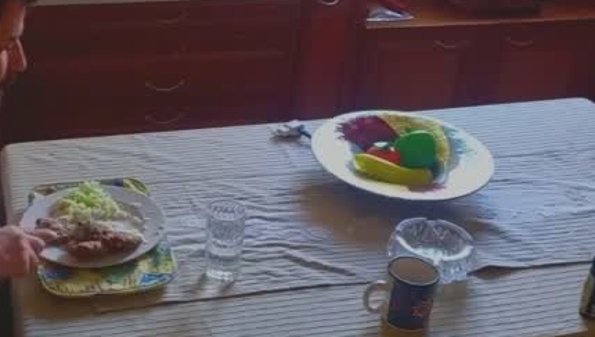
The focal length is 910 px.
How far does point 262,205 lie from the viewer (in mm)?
1676

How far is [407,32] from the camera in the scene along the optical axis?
3.07 metres

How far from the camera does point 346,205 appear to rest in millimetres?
1704

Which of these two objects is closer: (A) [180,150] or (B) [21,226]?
(B) [21,226]

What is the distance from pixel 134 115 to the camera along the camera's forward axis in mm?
2769

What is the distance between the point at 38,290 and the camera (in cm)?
139

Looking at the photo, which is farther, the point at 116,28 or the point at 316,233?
the point at 116,28

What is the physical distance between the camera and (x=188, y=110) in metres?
2.83

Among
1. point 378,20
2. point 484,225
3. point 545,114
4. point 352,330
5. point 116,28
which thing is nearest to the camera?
point 352,330

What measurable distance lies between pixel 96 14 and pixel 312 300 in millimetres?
1404

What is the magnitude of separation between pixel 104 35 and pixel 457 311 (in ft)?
4.96

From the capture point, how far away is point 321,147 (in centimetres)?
182

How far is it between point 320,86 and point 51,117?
2.80 feet

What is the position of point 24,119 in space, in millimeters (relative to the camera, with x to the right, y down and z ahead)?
(-815, -143, 2651)

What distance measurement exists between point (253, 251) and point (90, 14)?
1.26 m

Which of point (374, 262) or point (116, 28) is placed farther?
point (116, 28)

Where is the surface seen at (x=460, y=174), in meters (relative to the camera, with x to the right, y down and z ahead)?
(0.30, 0.01, 1.78)

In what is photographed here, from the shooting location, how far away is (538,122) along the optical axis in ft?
6.89

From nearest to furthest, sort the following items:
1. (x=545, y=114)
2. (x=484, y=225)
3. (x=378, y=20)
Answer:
(x=484, y=225) → (x=545, y=114) → (x=378, y=20)

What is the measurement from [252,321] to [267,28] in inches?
59.8

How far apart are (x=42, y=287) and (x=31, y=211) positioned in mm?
195

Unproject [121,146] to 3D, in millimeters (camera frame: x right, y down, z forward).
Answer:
(-357, -44, 1823)

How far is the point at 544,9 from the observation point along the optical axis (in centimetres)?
336
